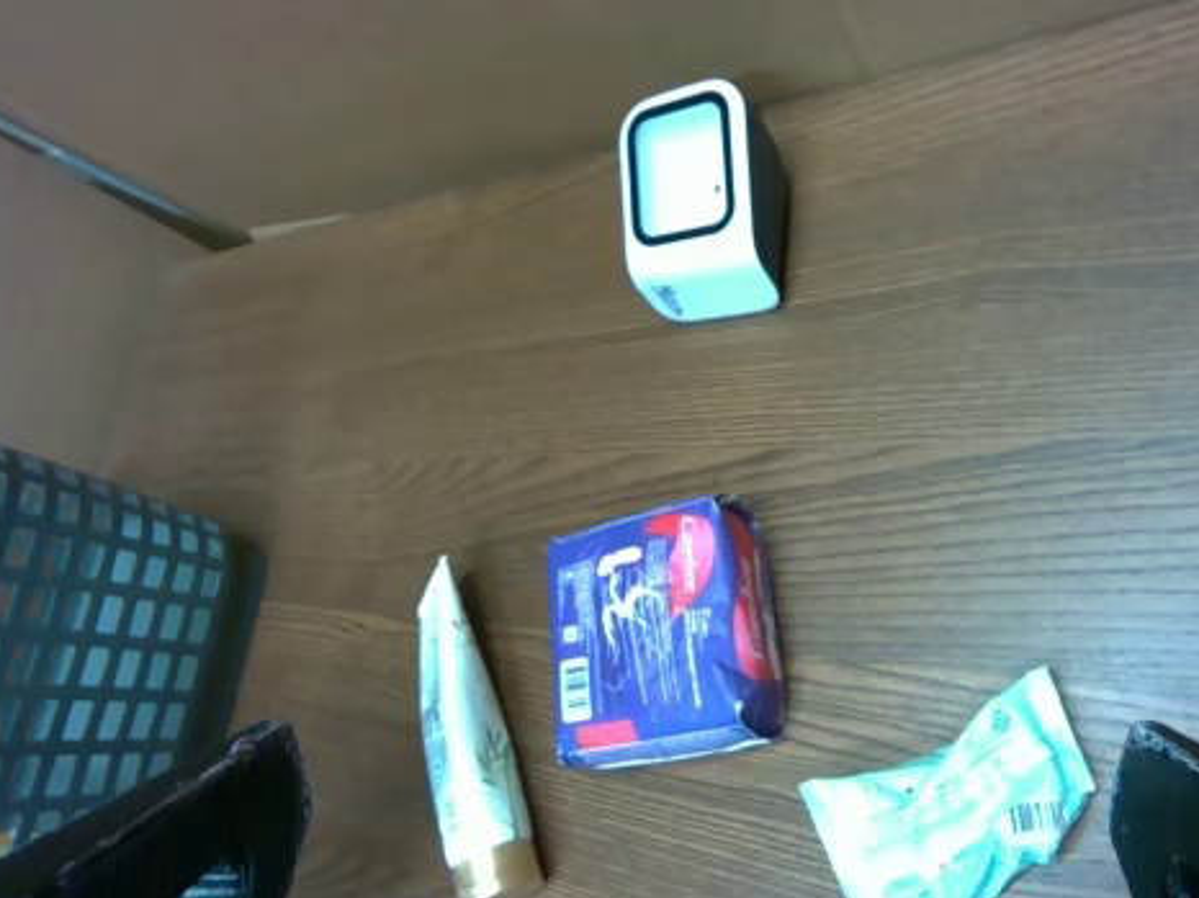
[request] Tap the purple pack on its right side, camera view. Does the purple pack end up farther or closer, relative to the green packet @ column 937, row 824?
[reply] Farther.
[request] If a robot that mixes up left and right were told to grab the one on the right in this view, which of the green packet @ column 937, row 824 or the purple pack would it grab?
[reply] The purple pack.
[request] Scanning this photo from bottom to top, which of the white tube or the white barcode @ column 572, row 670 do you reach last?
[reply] The white barcode.
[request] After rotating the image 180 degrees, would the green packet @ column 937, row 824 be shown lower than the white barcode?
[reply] No.
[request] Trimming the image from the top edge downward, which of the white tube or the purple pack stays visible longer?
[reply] The white tube.
